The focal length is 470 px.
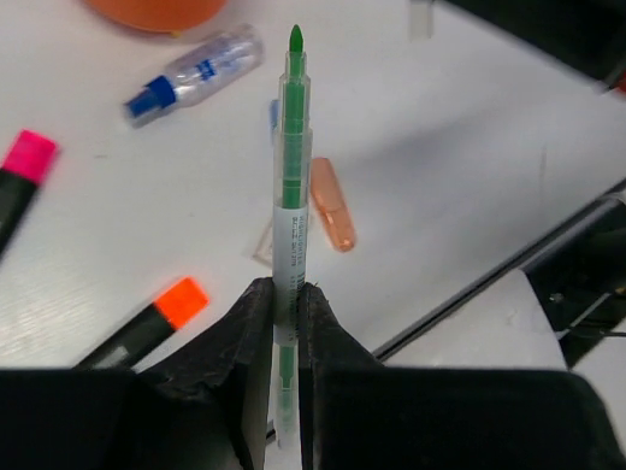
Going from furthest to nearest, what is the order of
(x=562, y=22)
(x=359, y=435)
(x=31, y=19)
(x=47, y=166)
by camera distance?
(x=31, y=19) > (x=47, y=166) > (x=562, y=22) > (x=359, y=435)

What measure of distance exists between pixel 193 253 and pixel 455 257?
0.834 feet

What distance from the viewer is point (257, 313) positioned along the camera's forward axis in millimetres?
111

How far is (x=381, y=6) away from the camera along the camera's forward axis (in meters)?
0.497

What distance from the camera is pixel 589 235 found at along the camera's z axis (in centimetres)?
53.0

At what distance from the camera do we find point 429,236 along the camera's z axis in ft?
1.506

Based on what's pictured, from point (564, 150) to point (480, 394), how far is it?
0.615m

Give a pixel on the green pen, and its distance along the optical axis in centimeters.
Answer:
(291, 176), 12.0 centimeters

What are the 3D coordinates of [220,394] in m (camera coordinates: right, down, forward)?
(-0.012, 0.022, 0.063)

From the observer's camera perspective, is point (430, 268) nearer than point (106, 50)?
No

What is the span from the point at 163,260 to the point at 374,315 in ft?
0.611

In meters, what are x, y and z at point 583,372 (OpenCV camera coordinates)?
(0.291, 0.148, 0.507)

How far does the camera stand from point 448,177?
0.484 meters

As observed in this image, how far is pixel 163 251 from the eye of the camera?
1.171ft

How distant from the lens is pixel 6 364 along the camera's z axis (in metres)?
0.302

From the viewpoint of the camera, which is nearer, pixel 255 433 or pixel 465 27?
pixel 255 433

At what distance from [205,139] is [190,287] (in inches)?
4.91

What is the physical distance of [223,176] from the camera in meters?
0.388
